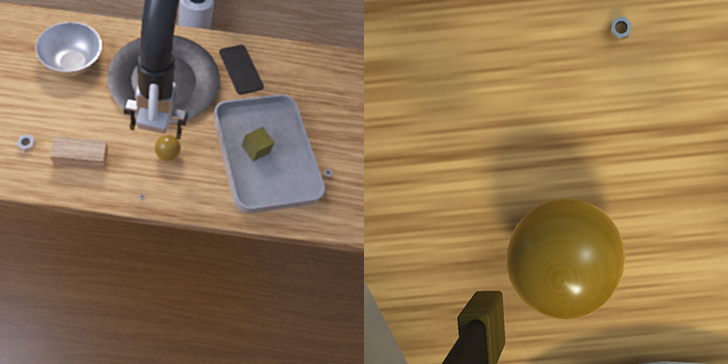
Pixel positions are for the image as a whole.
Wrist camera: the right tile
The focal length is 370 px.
**Estimate the gripper-frame move that brings the fingertips to the ball.**
2.4 cm to the left, 1.0 cm up and 2.8 cm forward in the gripper frame.

**Distance of the nut from the lens?**
The depth is 18.8 cm.

